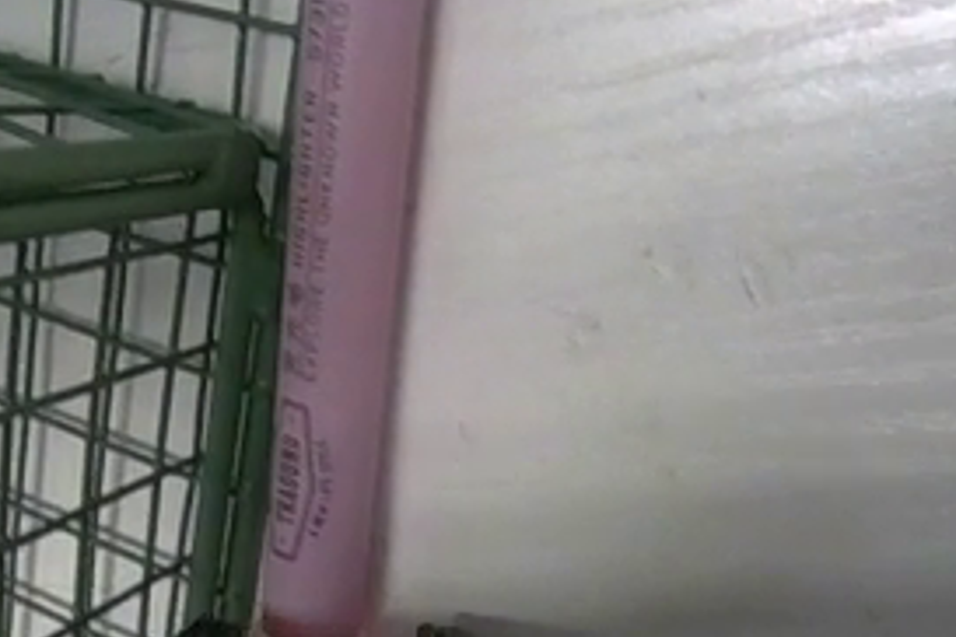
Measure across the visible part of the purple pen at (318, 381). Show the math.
True span ≈ 1.2 cm
Endpoints: (278, 378), (393, 388)
Span in pixels = √((393 - 278)² + (388 - 378)²) = 115 px
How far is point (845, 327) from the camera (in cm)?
12.2
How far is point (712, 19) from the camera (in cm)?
12.0
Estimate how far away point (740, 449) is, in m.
0.130
